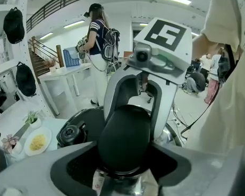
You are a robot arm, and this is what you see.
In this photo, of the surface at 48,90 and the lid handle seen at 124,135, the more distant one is the surface at 48,90.
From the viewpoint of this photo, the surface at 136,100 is 170.5 centimeters away.
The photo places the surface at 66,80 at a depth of 88.7 centimeters.
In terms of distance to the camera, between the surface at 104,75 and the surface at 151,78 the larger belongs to the surface at 104,75.
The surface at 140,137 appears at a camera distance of 8.1 centimeters.
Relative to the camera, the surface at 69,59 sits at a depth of 115.3 centimeters.
